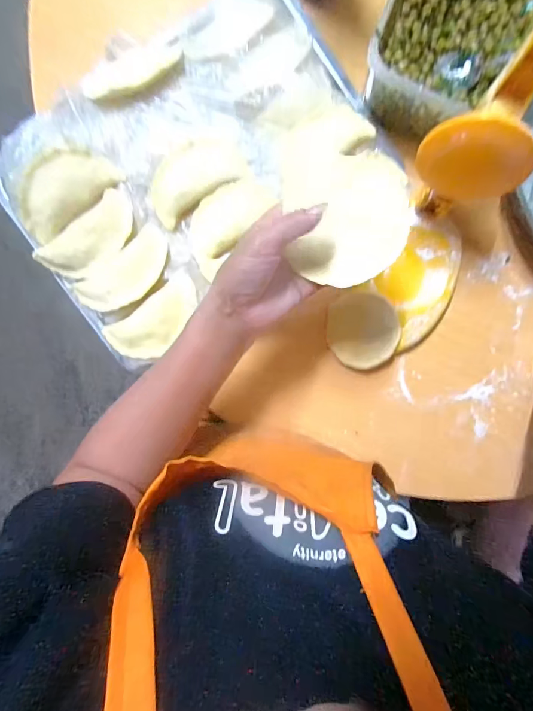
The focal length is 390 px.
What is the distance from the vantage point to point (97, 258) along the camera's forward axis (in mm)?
416

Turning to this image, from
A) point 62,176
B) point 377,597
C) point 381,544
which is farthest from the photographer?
point 62,176

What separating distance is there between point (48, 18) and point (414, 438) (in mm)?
634

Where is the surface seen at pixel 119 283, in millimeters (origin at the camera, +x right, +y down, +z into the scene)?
(-154, -73, 414)

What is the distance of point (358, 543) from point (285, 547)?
0.155 feet

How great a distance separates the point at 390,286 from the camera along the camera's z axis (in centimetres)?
47.6

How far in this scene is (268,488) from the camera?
296 mm

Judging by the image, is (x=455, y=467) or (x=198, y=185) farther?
(x=455, y=467)

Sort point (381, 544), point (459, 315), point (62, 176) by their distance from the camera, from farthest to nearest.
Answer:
point (459, 315), point (62, 176), point (381, 544)

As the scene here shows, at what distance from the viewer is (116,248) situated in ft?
1.363

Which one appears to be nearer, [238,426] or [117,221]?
[117,221]

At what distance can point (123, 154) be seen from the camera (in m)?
0.420

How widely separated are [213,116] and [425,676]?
1.600ft

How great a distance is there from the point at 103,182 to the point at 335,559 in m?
0.415

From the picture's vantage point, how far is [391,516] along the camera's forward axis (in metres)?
0.284

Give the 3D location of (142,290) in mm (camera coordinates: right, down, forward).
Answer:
(-131, -67, 415)

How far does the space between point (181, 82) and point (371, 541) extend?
46.7 cm

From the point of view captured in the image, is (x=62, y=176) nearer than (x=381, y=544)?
No

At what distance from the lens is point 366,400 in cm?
47.2

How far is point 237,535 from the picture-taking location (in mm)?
249

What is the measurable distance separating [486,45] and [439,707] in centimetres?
57.9

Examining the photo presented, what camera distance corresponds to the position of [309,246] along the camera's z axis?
338mm

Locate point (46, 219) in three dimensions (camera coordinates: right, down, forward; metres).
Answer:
(-0.226, -0.138, 0.410)
